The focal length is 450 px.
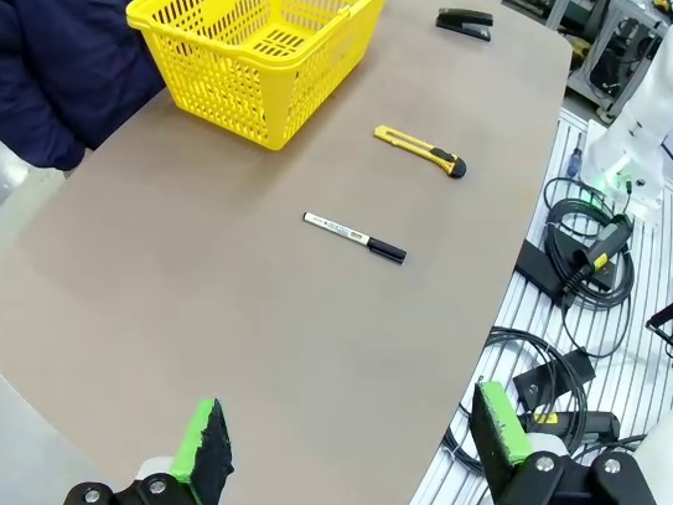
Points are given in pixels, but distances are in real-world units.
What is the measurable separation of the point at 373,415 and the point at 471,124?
1.579ft

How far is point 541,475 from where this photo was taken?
3.38 inches

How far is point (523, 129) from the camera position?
70.6 cm

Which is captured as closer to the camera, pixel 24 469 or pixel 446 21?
pixel 446 21

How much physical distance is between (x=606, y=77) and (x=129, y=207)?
2541 mm

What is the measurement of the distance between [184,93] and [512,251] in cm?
50.2

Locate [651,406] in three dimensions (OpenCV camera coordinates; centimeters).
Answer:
(57.4, 27.2, 63.8)

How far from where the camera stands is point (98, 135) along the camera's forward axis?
2.087ft

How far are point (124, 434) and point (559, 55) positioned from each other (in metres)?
1.061

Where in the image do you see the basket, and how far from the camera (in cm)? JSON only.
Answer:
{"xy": [259, 37], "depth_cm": 73.0}

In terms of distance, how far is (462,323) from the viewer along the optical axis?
0.523m

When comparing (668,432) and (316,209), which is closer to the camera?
(668,432)

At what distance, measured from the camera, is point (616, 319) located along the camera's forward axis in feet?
2.344

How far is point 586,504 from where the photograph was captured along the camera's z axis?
8.4cm

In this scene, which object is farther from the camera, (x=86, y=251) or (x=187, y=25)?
(x=187, y=25)

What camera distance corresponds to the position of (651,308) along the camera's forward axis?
0.736 meters

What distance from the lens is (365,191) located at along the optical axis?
599mm

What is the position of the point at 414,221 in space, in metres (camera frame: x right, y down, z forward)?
(0.103, -0.041, 0.584)
